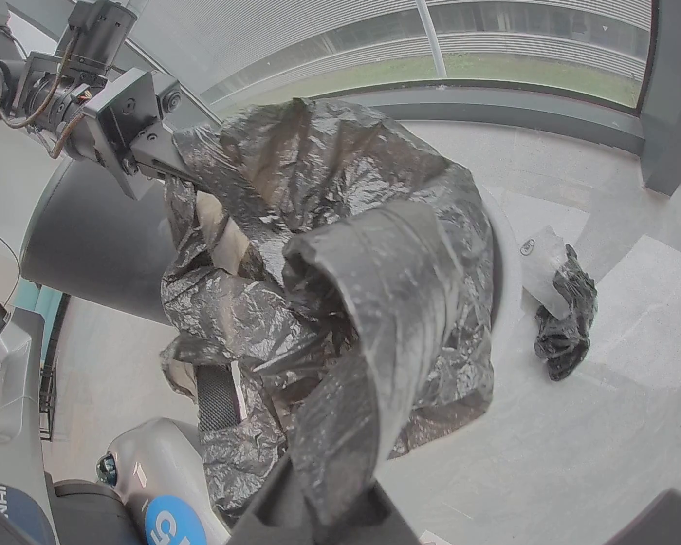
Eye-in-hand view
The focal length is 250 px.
Comparing point [140, 476] and point [197, 145], the more distant object is point [140, 476].
By my estimate, point [196, 118] is 0.891 meters from the camera.
The image puts point [531, 354] at a depth of 0.296 meters.
By my estimate, point [173, 463] is 0.190 meters from the camera.
The distance between the lens and point [112, 132] is 0.117 meters.
The camera sees point [505, 428] at a depth of 0.273 meters.
